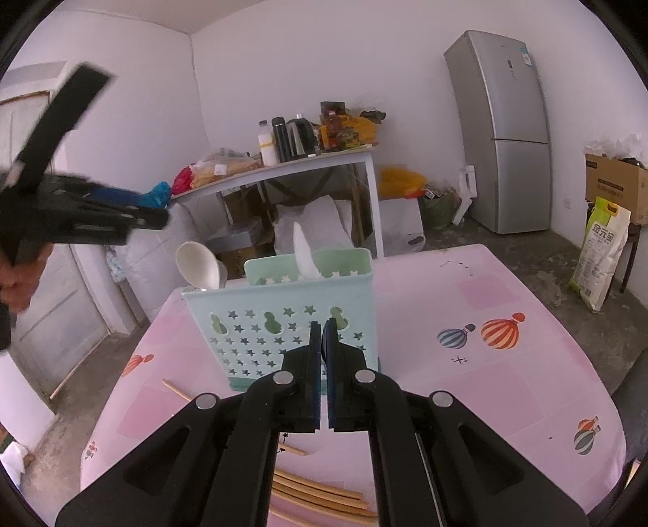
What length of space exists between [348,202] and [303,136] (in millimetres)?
592

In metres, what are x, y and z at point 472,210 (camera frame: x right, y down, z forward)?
(1.329, -0.503, 1.857)

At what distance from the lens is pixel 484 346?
244 mm

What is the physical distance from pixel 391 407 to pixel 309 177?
1.963 metres

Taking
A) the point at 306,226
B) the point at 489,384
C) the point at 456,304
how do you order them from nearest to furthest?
1. the point at 489,384
2. the point at 456,304
3. the point at 306,226

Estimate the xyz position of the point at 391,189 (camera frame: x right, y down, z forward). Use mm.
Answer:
(542, -600, 1802)

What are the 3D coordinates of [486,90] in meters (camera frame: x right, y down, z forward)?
(1.109, -1.190, 1.062)

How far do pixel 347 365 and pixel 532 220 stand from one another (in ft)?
6.926

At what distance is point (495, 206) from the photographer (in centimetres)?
144.1

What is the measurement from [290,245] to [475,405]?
53.66 inches

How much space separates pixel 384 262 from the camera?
496 mm

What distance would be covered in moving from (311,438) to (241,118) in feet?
8.218

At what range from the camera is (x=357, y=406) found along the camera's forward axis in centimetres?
6.7

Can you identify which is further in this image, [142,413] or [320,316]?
[142,413]

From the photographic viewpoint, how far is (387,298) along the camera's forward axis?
0.381 m

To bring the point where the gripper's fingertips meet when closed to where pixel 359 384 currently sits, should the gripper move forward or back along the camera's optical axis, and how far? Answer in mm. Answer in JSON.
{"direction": "back", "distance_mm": 57}

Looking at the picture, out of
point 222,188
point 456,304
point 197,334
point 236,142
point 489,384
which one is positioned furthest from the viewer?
point 236,142

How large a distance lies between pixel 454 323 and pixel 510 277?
17.9cm

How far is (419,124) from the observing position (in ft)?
5.713

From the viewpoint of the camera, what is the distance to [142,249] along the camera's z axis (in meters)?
0.853

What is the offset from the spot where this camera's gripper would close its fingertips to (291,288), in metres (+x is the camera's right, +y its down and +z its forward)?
(-0.023, -0.020, 0.061)

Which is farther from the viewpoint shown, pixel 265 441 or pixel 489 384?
pixel 489 384

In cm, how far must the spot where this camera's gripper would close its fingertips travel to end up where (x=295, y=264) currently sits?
13.0

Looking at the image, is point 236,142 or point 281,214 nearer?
point 281,214

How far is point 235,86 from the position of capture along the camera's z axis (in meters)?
1.843

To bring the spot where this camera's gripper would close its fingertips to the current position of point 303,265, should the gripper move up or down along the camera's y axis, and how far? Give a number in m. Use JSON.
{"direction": "up", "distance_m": 0.039}

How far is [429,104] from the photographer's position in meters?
1.641
